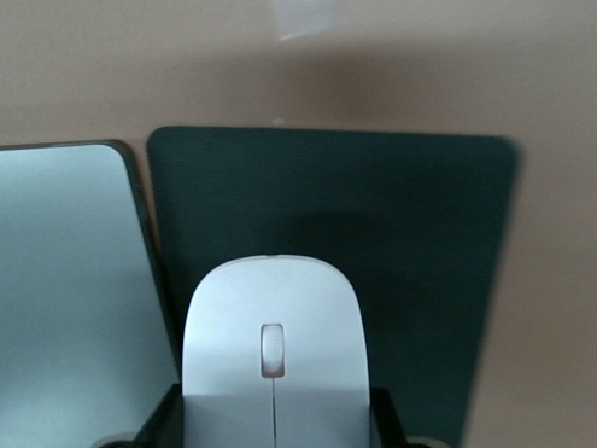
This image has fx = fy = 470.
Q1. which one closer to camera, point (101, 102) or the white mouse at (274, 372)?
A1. the white mouse at (274, 372)

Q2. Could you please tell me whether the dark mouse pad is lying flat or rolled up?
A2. The dark mouse pad is lying flat.

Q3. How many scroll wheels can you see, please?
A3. Just one.

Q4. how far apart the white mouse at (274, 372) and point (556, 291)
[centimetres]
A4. 15.2 cm

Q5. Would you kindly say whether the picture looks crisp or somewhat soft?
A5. The picture looks somewhat soft and grainy.

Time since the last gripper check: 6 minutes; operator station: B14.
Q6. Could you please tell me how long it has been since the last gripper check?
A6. It has been 6 minutes since the last gripper check.

